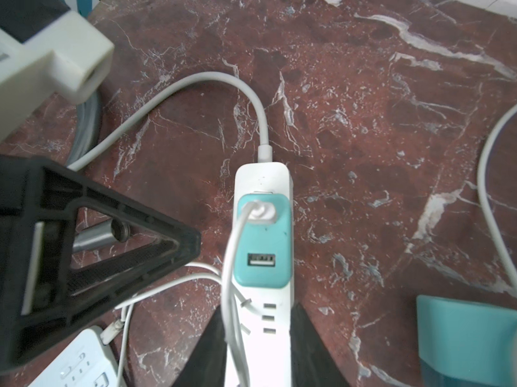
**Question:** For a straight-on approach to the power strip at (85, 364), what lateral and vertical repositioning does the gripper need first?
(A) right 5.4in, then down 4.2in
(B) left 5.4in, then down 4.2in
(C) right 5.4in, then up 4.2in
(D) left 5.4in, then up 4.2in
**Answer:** (B) left 5.4in, then down 4.2in

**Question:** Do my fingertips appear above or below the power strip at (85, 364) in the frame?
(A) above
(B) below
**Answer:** (A) above

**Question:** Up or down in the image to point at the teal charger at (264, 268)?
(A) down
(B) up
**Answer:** (B) up

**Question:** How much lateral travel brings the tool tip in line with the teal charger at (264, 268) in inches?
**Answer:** Right 0.1in.

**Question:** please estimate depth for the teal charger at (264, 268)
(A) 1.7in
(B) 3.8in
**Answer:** (B) 3.8in

